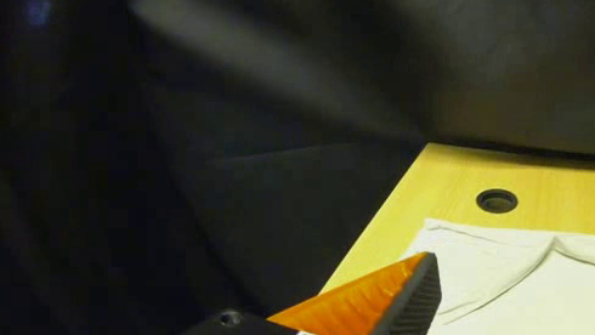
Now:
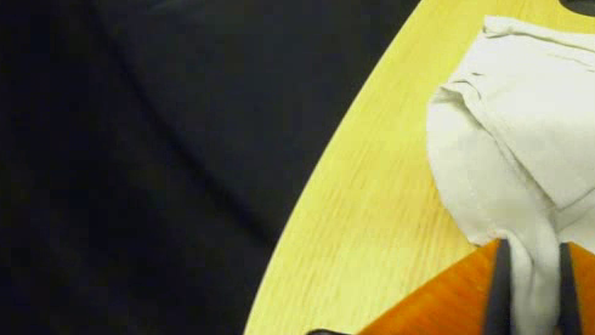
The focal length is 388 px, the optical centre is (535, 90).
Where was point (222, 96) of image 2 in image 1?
[250, 227]
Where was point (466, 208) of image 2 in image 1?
hidden
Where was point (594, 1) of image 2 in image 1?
[503, 198]
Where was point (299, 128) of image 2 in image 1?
[303, 258]
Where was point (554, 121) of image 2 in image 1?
hidden
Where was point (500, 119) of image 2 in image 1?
hidden
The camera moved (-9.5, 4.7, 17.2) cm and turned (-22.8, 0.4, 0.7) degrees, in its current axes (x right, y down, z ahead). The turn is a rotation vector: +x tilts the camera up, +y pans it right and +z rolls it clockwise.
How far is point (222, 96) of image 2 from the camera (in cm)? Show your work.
Same point in image 1: (250, 227)
Lens distortion: too large to triangulate
Depth ≈ 32.5 cm
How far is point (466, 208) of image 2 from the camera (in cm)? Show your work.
Same point in image 1: hidden, so can't triangulate
Depth ≈ 14.8 cm
